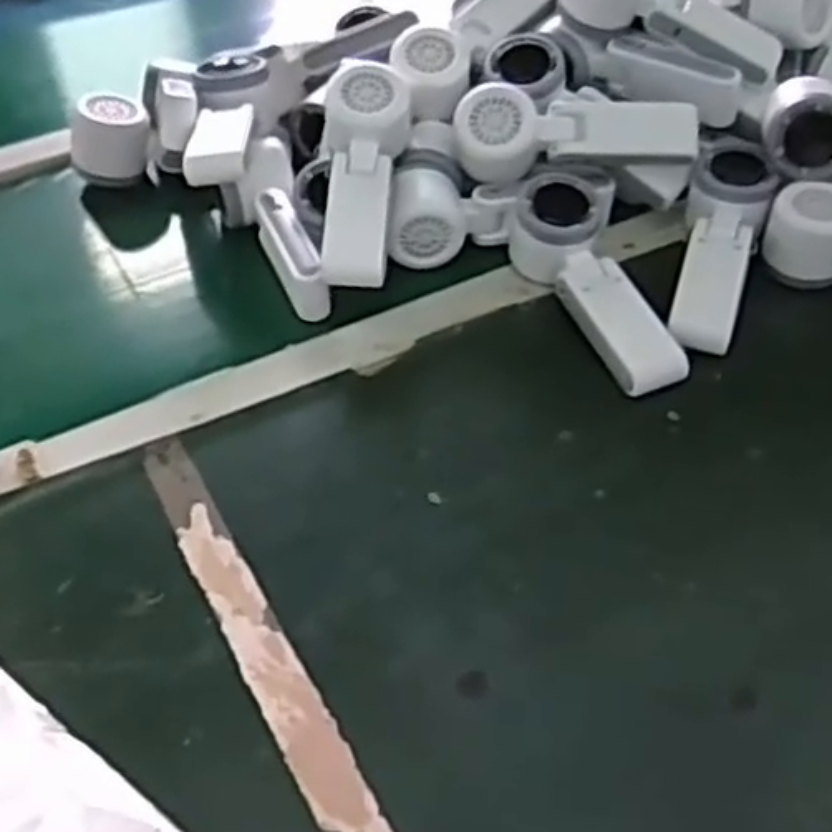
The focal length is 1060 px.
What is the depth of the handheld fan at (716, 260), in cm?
71.3
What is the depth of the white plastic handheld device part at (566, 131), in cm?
74.1
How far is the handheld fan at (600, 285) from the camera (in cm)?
69.3
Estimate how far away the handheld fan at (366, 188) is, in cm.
71.8
